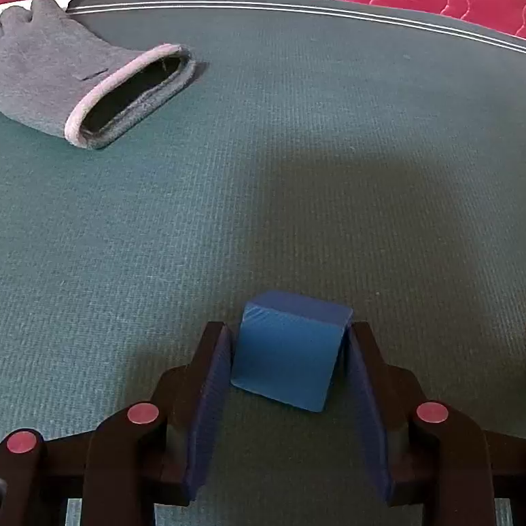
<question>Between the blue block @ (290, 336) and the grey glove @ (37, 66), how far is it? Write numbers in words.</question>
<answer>twenty-one centimetres</answer>
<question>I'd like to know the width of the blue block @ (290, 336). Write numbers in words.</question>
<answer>three centimetres</answer>
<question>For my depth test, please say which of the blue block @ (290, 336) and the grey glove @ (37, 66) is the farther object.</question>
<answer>the grey glove</answer>
